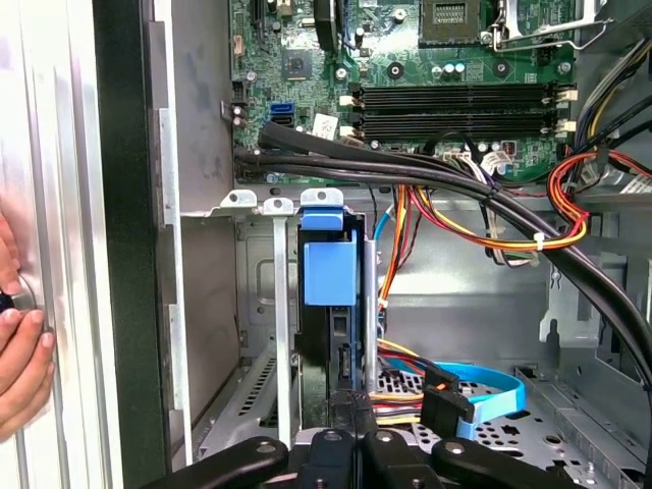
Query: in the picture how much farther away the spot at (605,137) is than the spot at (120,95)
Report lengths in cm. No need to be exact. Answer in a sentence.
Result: The depth of the spot at (605,137) exceeds that of the spot at (120,95) by 13 centimeters.
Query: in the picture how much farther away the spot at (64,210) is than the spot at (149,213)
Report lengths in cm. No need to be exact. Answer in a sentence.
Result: The depth of the spot at (64,210) exceeds that of the spot at (149,213) by 18 centimeters.
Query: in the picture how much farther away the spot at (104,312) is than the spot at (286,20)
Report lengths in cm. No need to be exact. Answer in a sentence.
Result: The depth of the spot at (104,312) exceeds that of the spot at (286,20) by 5 centimeters.
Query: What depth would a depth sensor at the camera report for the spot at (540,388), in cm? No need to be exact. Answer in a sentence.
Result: From the viewpoint of this photo, the spot at (540,388) is 29 centimeters away.
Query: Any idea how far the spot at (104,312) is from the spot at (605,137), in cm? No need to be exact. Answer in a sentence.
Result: From the spot at (104,312) to the spot at (605,137) it is 41 centimeters.
